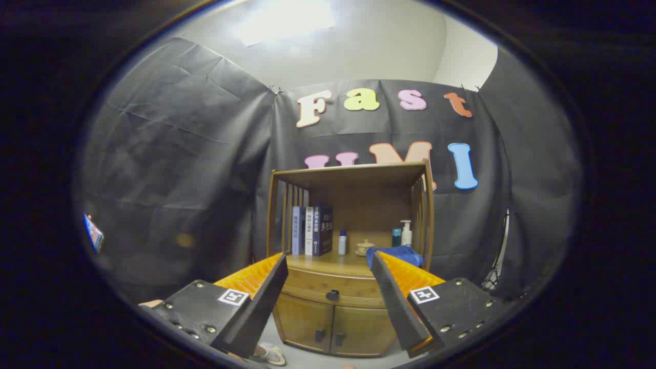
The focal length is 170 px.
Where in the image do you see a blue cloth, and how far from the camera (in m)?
(397, 253), 0.523 m

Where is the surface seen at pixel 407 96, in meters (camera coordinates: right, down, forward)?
(0.534, -0.774, 0.916)

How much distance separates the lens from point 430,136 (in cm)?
83.1

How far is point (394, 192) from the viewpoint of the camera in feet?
2.611

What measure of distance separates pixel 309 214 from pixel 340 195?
0.230 metres

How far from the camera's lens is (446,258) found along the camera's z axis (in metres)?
0.674

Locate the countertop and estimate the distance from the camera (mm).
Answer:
(328, 264), 569 mm

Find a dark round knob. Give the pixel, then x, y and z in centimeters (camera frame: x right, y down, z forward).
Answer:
(332, 295), at (0.2, 35.4, 40.8)

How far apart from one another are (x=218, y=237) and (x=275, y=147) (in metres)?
0.718

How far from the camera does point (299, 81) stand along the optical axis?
3.942 feet

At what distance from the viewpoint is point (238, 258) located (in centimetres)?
71.7

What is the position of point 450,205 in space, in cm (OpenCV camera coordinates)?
(63.2, 8.5, 73.7)

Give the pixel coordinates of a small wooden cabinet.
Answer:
(333,328)

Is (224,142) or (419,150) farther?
(419,150)

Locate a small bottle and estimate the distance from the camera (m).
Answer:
(342, 242), 0.721 m

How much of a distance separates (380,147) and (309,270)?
2.583 ft

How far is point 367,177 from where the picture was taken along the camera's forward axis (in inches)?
25.11

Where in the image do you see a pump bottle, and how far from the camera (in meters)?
(406, 233), 0.649 meters

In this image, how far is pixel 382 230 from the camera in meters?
0.778

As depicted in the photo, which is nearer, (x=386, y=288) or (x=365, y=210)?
(x=386, y=288)

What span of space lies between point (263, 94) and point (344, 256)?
4.686ft

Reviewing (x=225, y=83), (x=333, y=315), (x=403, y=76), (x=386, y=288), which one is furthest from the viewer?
(x=403, y=76)

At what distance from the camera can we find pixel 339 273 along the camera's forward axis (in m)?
0.473
